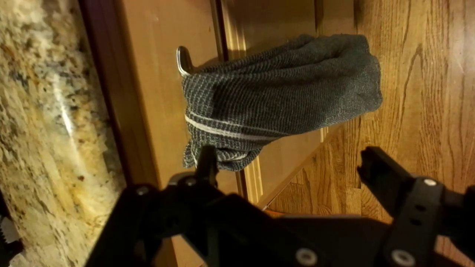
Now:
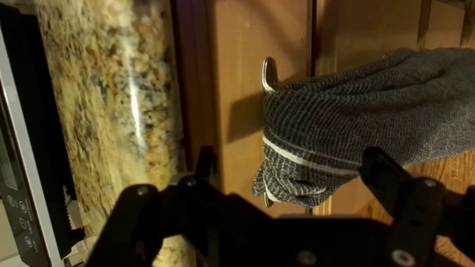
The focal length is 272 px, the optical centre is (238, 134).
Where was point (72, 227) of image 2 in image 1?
[8, 241]
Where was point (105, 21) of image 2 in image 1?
[17, 18]
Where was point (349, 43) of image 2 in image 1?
[255, 31]
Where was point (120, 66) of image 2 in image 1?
[38, 57]
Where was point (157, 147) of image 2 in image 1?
[84, 126]
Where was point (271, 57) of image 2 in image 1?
[183, 46]
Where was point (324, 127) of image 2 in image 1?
[235, 100]
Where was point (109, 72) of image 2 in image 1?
[28, 64]
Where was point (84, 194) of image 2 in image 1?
[16, 199]
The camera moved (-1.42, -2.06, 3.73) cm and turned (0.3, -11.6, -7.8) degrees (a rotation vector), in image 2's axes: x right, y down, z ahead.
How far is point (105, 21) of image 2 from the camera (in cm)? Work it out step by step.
Same point in image 1: (17, 18)
Lens distortion: small
Without the rotation = (17, 18) rotated by (-0.3, 11.6, 7.8) degrees = (111, 12)
Shift in y = 12 - 21 = -9 px, too small to triangulate
Depth by eye ~ 12.4 cm
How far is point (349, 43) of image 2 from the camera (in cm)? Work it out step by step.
Same point in image 1: (255, 31)
Lens distortion: small
Without the rotation = (255, 31) rotated by (-0.3, 11.6, 7.8) degrees = (326, 36)
Shift in x = 326 - 349 = -23 px
Pixels from centre = 326 - 238 = 88 px
Depth = (focal length * move right - pixels from centre * move ahead) / shift = (272 * (-1.42) - 88 * 3.73) / (-23) = (-386.24 - 328.24) / (-23) = -714.48 / (-23) = 31.1 cm
